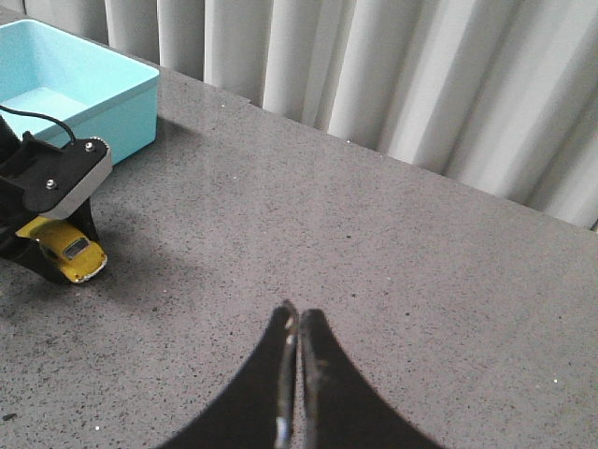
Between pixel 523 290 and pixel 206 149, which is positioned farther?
pixel 206 149

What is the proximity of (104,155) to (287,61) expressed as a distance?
1.321 feet

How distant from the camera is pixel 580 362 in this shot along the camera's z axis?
0.470 metres

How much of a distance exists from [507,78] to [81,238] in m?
0.544

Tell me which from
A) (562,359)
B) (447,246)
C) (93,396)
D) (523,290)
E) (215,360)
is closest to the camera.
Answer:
(93,396)

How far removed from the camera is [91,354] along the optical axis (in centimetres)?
40.0

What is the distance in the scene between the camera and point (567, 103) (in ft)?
1.891

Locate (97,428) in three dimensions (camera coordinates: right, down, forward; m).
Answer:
(-0.158, 0.165, 0.356)

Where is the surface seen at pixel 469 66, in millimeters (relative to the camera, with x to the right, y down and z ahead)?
(218, -192, 601)

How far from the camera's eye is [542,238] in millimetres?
613

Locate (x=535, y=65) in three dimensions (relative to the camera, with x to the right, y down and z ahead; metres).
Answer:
(0.288, -0.184, 0.570)

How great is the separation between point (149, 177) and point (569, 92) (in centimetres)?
53.2

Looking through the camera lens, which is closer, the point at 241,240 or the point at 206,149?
the point at 241,240

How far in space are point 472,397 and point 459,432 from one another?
1.57 inches

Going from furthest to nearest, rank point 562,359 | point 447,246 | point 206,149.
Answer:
point 206,149, point 447,246, point 562,359

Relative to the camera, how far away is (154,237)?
514 millimetres

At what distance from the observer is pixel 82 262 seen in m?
0.432

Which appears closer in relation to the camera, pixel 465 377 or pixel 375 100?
pixel 465 377

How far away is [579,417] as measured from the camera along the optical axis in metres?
0.422

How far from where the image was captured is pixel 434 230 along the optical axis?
1.949 feet

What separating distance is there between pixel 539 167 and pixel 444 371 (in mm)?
357

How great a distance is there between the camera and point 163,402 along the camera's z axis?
1.241 ft

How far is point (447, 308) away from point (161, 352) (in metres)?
0.297
